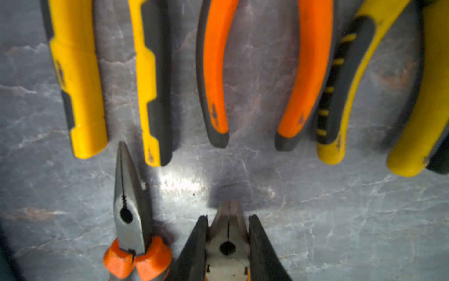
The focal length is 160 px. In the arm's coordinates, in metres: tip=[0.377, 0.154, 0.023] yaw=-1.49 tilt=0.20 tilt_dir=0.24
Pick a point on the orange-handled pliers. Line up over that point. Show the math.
Orange-handled pliers: at (317, 16)
Where the gripper would land: (226, 226)
Error right in the picture ≈ 0.034 m
Error up in the picture ≈ 0.099 m
Picture right, in the arm's axes = (cos(yaw), sin(yaw)) = (cos(-1.49), sin(-1.49)) = (0.081, -0.997)
Picture up, in the arm's axes = (-sin(yaw), cos(yaw)) = (0.997, 0.081)
Move = error right × picture right + error up × picture up = 0.034 × (0.081, -0.997) + 0.099 × (0.997, 0.081) = (0.101, -0.026) m
New position = tip + move = (0.377, 0.154) + (0.101, -0.026) = (0.478, 0.128) m
Distance to move = √(0.101² + (-0.026)²) = 0.104 m
Lined up to begin with (within 0.02 m)? 0.104 ≥ 0.02, so no
